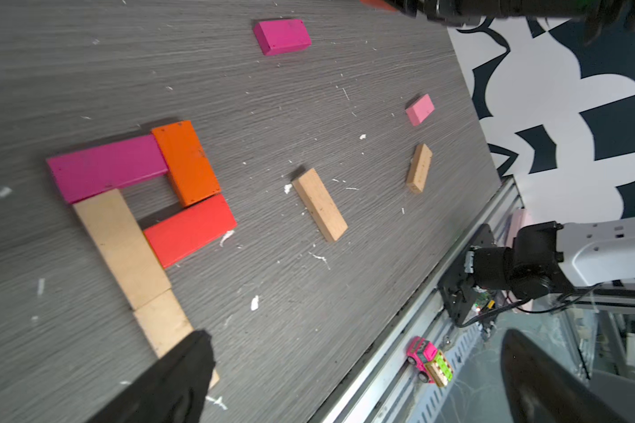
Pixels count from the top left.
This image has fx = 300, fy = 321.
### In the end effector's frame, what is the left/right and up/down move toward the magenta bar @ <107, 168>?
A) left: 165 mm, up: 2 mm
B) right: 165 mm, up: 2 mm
A

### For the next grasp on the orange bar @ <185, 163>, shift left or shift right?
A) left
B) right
A

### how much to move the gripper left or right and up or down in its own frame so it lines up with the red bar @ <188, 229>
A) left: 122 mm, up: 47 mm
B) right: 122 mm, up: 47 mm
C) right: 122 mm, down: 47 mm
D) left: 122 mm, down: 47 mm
D

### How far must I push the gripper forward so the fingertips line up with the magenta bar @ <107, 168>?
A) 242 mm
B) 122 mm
B

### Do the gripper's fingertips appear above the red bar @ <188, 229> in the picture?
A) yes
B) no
B

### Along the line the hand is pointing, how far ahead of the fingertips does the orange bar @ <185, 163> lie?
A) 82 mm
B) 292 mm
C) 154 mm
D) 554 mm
C

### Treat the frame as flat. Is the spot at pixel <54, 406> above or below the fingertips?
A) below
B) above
A

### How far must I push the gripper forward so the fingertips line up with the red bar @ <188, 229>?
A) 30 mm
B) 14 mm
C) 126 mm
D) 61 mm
C

